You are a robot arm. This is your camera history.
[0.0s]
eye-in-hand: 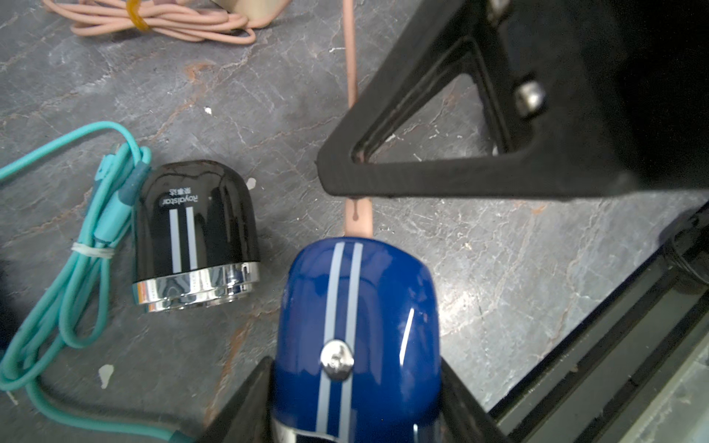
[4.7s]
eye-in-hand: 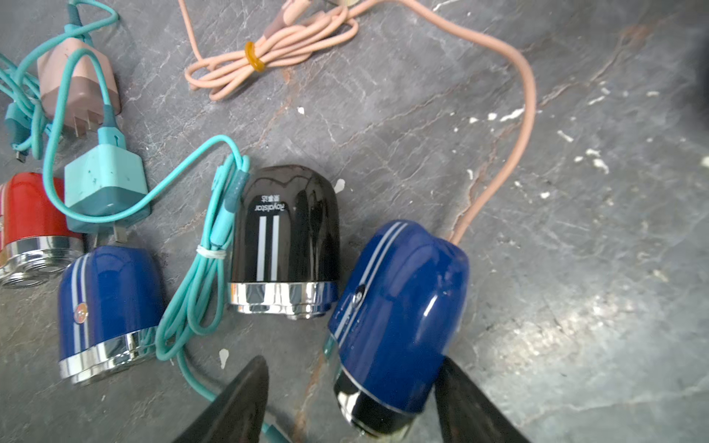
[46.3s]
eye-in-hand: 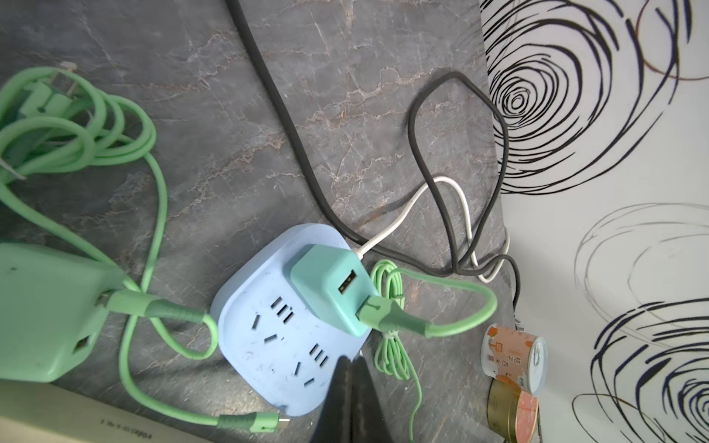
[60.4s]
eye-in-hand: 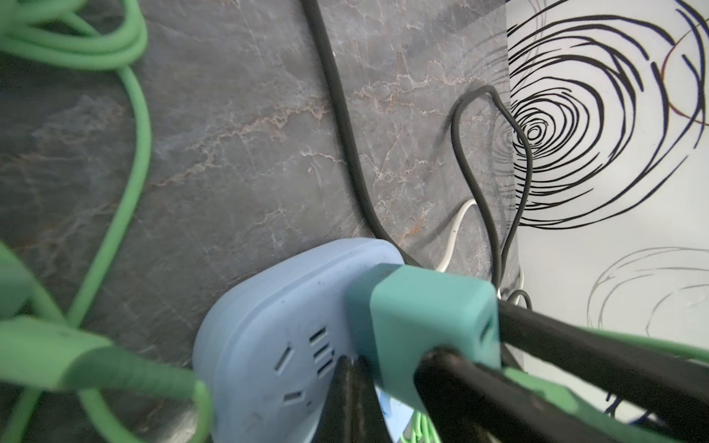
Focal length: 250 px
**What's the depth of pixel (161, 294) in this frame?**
83 mm.

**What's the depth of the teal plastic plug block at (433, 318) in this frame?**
70 mm.

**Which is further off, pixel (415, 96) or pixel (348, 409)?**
Pixel (415, 96).

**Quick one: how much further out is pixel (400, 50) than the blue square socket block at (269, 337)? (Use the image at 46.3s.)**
115 mm.

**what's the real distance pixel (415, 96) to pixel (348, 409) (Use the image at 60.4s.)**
195 mm.

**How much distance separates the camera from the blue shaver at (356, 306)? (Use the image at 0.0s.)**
73 mm.

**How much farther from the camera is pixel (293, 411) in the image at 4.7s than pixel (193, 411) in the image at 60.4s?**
46 mm.

